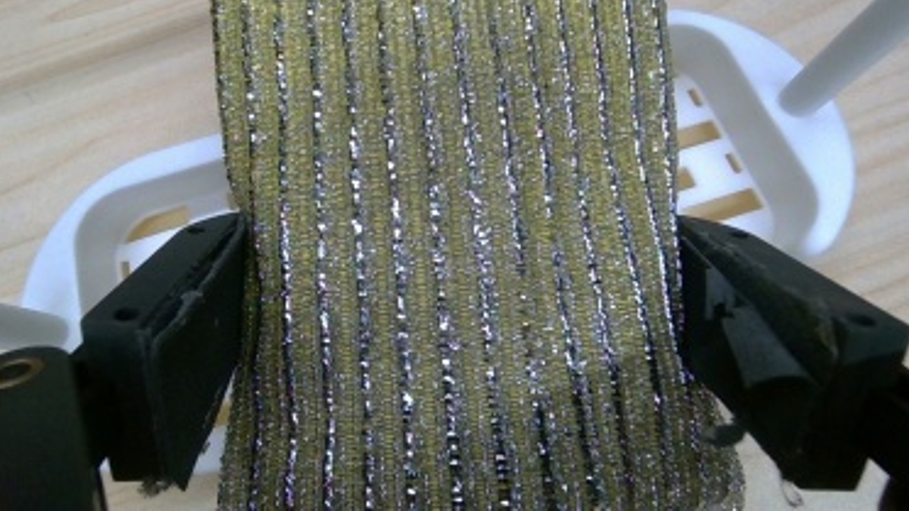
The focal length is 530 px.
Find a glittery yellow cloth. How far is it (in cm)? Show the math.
Position in the image: (448, 103)
Opposite edges: (254, 223), (669, 207)
Apparent size = √((669 - 254)² + (223 - 207)²) = 415 px
Physical size ≈ 6.5 cm
Distance from the camera = focal length · physical size / apparent size = 530 · 6.5 / 415 = 8.3 cm
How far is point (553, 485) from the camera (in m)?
0.075
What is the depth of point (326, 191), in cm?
8.2
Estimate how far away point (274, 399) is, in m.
0.079
